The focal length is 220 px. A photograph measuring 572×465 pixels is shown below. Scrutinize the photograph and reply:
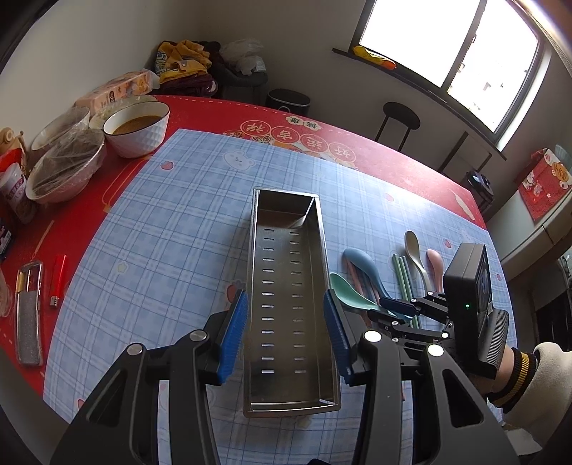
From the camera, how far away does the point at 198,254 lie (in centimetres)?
27.2

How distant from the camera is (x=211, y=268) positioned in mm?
267

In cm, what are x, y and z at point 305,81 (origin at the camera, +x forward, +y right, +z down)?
(101.6, 11.8, -88.3)

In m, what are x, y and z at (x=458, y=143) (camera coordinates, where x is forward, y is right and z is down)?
(1.076, 1.228, -0.665)

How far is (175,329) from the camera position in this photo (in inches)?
8.41

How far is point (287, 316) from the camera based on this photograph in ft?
0.830

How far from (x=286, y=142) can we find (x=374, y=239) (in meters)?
0.289

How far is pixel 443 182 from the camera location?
1.911ft

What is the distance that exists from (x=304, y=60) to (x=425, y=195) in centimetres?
99.2

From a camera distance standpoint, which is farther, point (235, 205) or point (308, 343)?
point (235, 205)

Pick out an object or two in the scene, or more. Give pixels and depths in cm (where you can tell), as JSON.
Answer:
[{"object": "red lighter", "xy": [58, 275]}, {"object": "covered bowl", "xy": [64, 168]}, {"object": "stool", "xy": [400, 118], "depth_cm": 101.7}, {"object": "long steel utensil tray", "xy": [290, 406]}, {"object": "case", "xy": [30, 315]}]

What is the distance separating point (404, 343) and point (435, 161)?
5.240 feet

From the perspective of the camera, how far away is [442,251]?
1.273 feet

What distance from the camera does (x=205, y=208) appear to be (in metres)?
0.316

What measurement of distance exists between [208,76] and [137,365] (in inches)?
36.50

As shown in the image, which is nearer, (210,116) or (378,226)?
(378,226)

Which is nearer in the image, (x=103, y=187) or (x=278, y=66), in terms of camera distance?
(x=103, y=187)

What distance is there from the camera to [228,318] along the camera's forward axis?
0.094m
